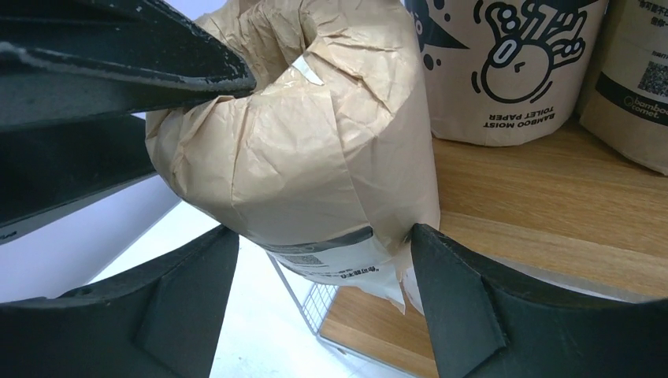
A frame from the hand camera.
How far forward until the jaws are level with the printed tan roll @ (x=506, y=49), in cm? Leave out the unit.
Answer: 8.0
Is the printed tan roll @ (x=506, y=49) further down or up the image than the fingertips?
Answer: up
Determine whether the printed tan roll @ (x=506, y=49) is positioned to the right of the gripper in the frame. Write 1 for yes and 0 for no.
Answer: 1
